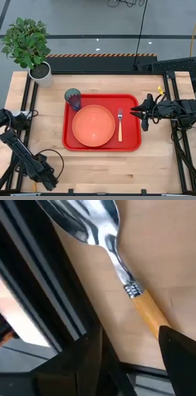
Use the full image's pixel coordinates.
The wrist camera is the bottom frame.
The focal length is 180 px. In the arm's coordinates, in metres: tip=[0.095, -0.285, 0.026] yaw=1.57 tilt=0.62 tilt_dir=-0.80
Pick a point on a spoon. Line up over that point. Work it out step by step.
Spoon: pixel (119, 261)
Going straight down, the gripper lands at: (142, 313)
Offset right in the image ≈ -0.021 m
Offset up in the image ≈ 0.032 m
Image right, in the arm's axes = (cos(yaw), sin(yaw)) = (cos(1.57), sin(1.57)) = (0.001, 1.000)
Image up, in the arm's axes = (-sin(yaw), cos(yaw)) = (-1.000, 0.001)
Move = offset right × image right + offset up × image up = -0.021 × (0.001, 1.000) + 0.032 × (-1.000, 0.001) = (-0.032, -0.021) m
Target = tip + move = (0.095, -0.285) + (-0.032, -0.021) = (0.063, -0.306) m
Distance to move = √((-0.032)² + (-0.021)²) = 0.038 m
Lined up to begin with (within 0.02 m)? 0.038 ≥ 0.02, so no
